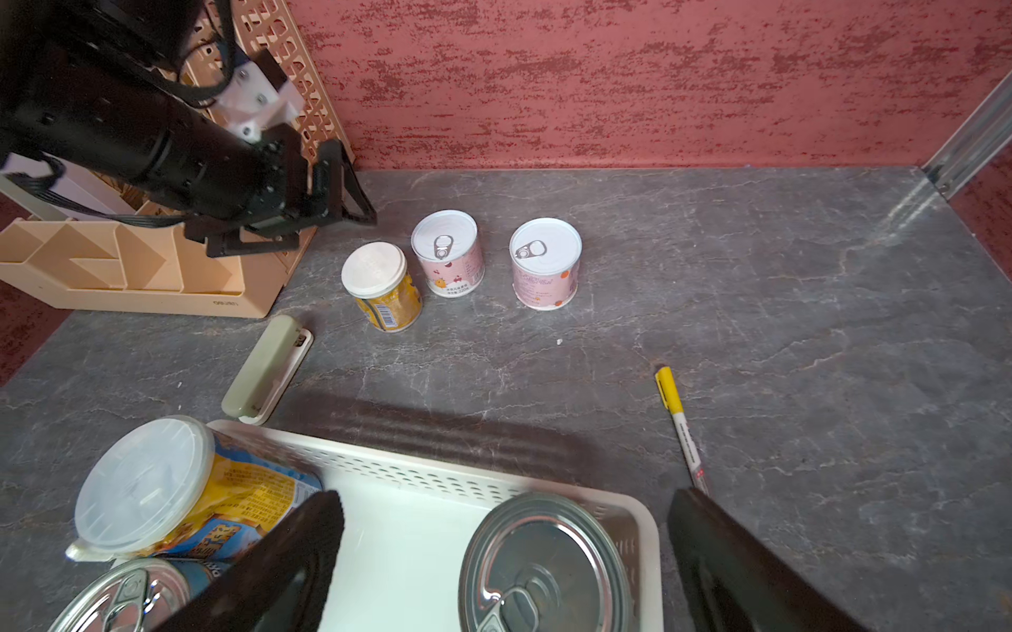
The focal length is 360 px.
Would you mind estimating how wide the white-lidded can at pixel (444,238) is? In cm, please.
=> 6.8 centimetres.
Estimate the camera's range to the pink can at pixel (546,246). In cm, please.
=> 37.5 centimetres.
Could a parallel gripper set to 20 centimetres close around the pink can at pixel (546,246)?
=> Yes.
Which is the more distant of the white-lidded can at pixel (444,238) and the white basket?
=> The white-lidded can.
